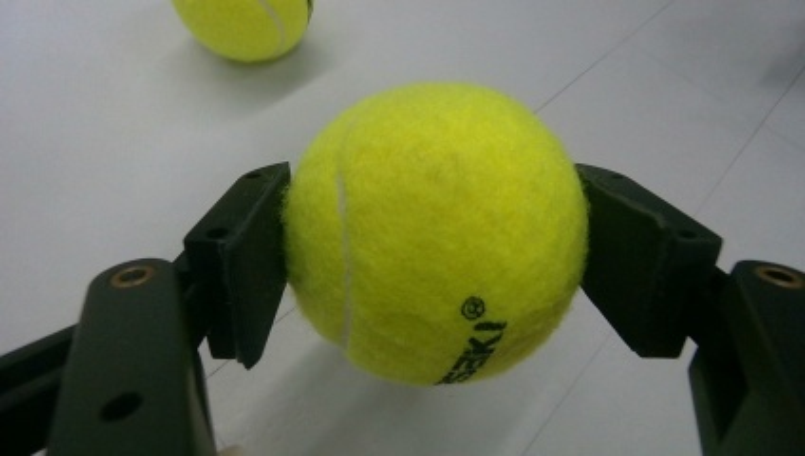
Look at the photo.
In the real world, how wide is the tennis ball at pixel (x=433, y=211), in millimetres? No need to be exact.
=> 67 mm.
